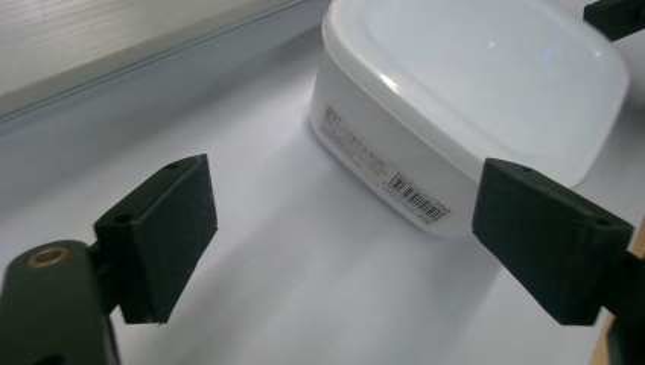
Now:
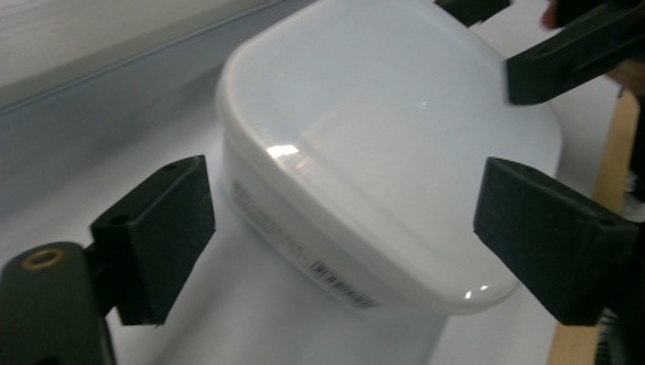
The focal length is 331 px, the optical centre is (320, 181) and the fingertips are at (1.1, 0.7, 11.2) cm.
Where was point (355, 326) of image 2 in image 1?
[424, 248]
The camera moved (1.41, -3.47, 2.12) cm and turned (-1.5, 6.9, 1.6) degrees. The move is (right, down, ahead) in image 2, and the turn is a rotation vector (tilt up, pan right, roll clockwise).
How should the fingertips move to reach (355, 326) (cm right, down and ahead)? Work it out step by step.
Same point in image 1: (424, 248)
Lens distortion: small
Without the rotation = (424, 248) rotated by (1.5, -6.9, -1.6) degrees = (383, 235)
Parallax in y = 235 - 326 = -91 px
Pixels from centre = 235 - 181 = 54 px
Depth = (focal length * move down - pixels from centre * move ahead) / parallax = (331 * (-3.47) - 54 * 2.12) / (-91) = (-1148.57 - 114.48) / (-91) = -1263.05 / (-91) = 13.9 cm
Right of the camera = (x - centre x) * depth / focal length = (355 - 320) * 13.9 / 331 = 1.5 cm
Down from the camera = (y - centre y) * depth / focal length = (326 - 181) * 13.9 / 331 = 6.1 cm
From the fingertips = (right, down, depth) - fingertips = (1.5, 6.1, 13.9) - (1.1, 0.7, 11.2) = (0.4, 5.4, 2.7) cm
Would closing now pinch that exact spot? no
